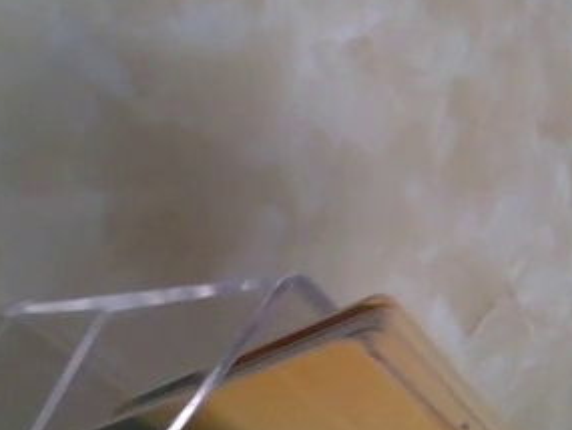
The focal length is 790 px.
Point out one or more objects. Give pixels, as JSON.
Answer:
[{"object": "clear box", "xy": [69, 378]}]

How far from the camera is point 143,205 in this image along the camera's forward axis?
173 millimetres

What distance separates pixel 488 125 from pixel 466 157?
0.052 feet

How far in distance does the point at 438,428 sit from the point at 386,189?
0.358 feet

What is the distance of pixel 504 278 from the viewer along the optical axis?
0.282 m

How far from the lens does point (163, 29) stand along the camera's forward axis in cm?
17.1

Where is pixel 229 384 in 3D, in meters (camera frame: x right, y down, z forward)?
(-0.008, 0.025, 0.117)

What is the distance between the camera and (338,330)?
11.4 centimetres

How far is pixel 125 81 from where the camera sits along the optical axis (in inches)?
6.56

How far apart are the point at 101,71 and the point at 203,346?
6.9 cm

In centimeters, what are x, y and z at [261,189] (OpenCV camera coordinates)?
(-0.6, -0.6, 19.6)

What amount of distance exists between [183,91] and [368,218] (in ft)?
0.240

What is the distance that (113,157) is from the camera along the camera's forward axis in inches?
6.56

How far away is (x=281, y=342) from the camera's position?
116 mm

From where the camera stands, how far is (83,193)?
163mm

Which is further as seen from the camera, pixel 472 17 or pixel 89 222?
pixel 472 17

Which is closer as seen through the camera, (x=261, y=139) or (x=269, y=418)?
(x=269, y=418)

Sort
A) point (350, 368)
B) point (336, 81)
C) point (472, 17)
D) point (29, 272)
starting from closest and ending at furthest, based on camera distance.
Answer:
point (350, 368) → point (29, 272) → point (336, 81) → point (472, 17)
